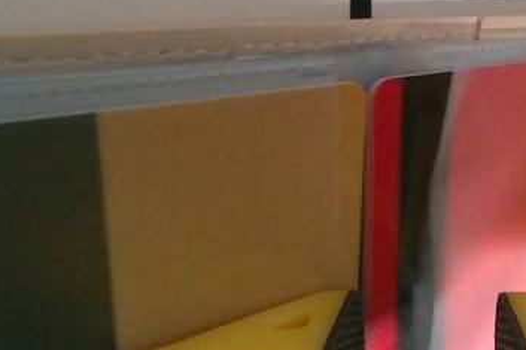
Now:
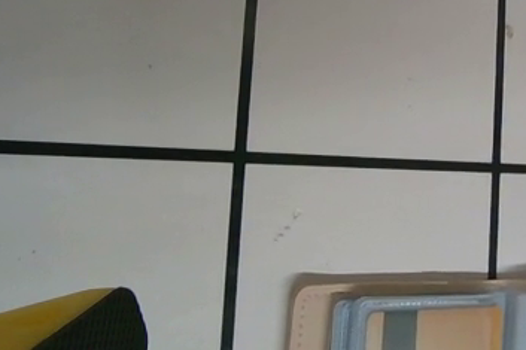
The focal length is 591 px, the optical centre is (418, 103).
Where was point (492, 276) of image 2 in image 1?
[362, 10]
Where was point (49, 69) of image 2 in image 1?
out of view
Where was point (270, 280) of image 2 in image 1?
out of view
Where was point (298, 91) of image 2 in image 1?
out of view
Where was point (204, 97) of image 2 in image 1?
out of view
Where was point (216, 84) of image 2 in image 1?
out of view
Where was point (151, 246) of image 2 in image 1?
out of view
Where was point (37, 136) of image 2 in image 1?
out of view
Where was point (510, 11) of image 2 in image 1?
out of view
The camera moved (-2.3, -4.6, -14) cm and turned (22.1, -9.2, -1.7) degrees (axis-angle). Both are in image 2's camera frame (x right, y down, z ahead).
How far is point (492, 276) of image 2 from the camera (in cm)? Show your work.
Same point in image 1: (362, 10)
Lens distortion: small
Without the rotation = (362, 10) rotated by (-22.1, 9.2, 1.7) degrees = (458, 241)
Disparity in y = 241 - 276 = -35 px
Pixels from centre = 241 - 103 = 138 px
Depth = (focal length · move down - pixels from centre · move ahead) / disparity = (591 · (-4.6) - 138 · (-14)) / (-35) = (-2718.6 - (-1932)) / (-35) = -786.6 / (-35) = 22.5 cm
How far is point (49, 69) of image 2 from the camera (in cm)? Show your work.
Same point in image 1: out of view, so can't triangulate
Depth by eye ≈ 16.9 cm
